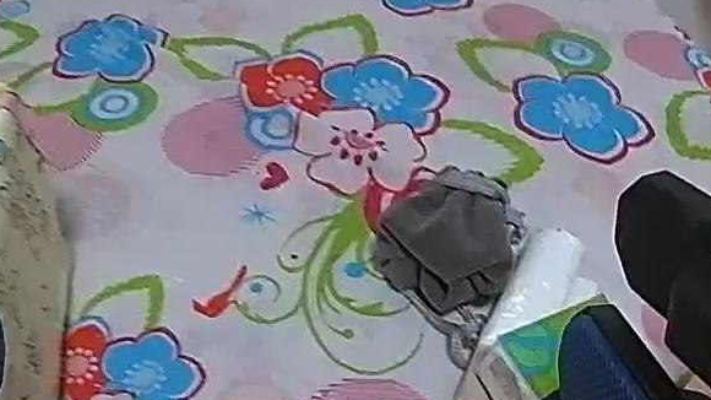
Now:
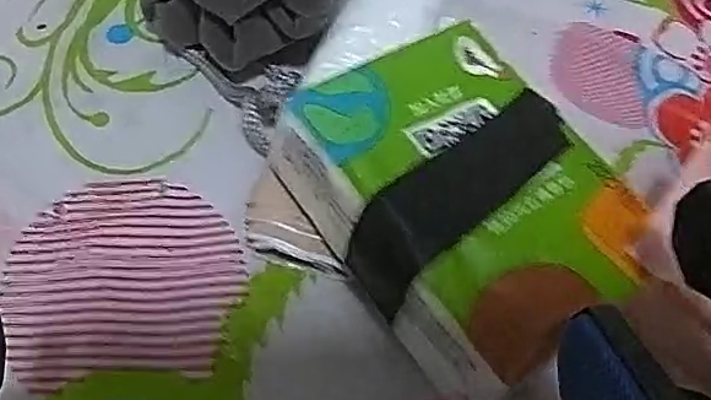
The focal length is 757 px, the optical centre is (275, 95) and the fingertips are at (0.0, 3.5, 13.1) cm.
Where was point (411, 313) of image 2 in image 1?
out of view
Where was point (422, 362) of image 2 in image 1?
out of view
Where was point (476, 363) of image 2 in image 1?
out of view
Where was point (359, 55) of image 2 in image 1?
[534, 312]
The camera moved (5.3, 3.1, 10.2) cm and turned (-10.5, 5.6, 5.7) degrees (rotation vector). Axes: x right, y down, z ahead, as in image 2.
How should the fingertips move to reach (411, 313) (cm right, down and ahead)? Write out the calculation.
Same point in image 1: out of view, so can't triangulate
Depth by eye ≈ 13.6 cm
Right of the camera ≈ 2.5 cm
Down from the camera ≈ 4.1 cm
From the fingertips = (right, down, depth) - fingertips = (2.5, 4.1, 13.6) - (0.0, 3.5, 13.1) = (2.5, 0.6, 0.5) cm
If I closed now, would that point be between the fingertips? maybe
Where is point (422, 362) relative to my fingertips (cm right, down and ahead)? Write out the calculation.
Same point in image 1: out of view, so can't triangulate
Depth by eye ≈ 13.7 cm
Right of the camera ≈ 2.8 cm
Down from the camera ≈ 5.1 cm
From the fingertips = (right, down, depth) - fingertips = (2.8, 5.1, 13.7) - (0.0, 3.5, 13.1) = (2.8, 1.6, 0.6) cm
If I closed now, would that point be between the fingertips? maybe
